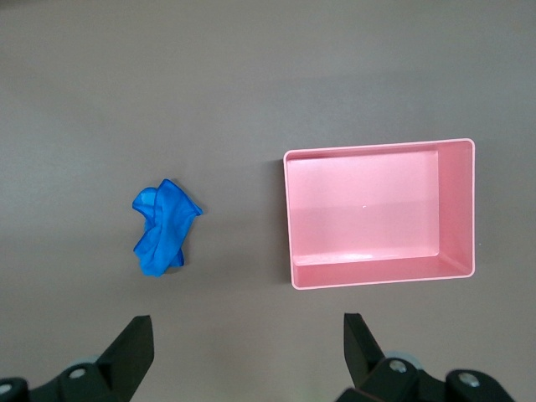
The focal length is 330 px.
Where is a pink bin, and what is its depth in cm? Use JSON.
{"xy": [380, 213], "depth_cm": 64.4}
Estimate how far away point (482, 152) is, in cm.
62.9
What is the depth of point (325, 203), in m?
0.641
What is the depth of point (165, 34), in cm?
60.3
